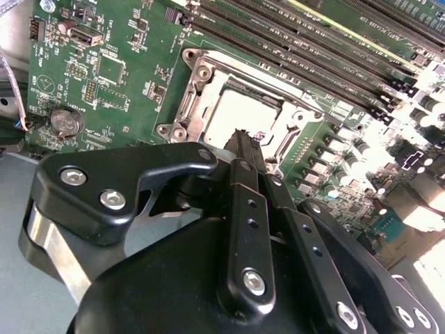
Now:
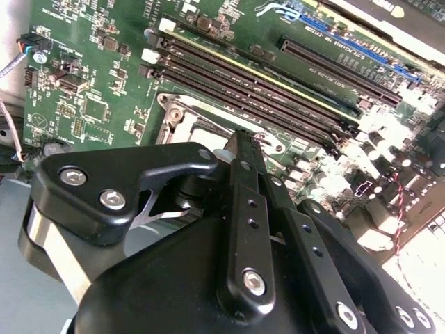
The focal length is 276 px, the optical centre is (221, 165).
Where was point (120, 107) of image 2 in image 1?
[139, 66]
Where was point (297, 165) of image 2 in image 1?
[338, 134]
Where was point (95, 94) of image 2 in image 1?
[111, 50]
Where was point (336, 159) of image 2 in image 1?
[387, 124]
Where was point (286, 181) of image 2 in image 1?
[324, 154]
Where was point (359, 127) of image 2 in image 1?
[417, 85]
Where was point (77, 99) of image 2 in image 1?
[90, 57]
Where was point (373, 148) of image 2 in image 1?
[426, 114]
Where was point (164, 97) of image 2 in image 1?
[190, 54]
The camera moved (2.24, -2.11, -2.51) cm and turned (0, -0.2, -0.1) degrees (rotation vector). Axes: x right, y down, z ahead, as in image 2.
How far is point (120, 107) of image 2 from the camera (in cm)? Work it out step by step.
Same point in image 1: (139, 66)
Lens distortion: small
Without the rotation = (139, 66) rotated by (0, 0.2, 0.1) degrees = (140, 66)
Parallax in y = 66 - 107 = -41 px
Pixels from centre = 66 - 165 = -99 px
Depth = (focal length * move down - pixels from centre * move ahead) / parallax = (276 * (-2.11) - (-99) * (-2.51)) / (-41) = (-582.36 - 248.49) / (-41) = -830.85 / (-41) = 20.3 cm
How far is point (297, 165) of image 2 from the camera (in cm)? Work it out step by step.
Same point in image 1: (338, 134)
Lens distortion: small
Without the rotation = (338, 134) rotated by (0, 0.2, 0.1) degrees = (339, 134)
Parallax in x = 339 - 297 = 42 px
Pixels from centre = 339 - 221 = 118 px
Depth = (focal length * move right - pixels from centre * move ahead) / parallax = (276 * 2.24 - 118 * (-2.51)) / 42 = (618.24 - (-296.18)) / 42 = 914.42 / 42 = 21.8 cm
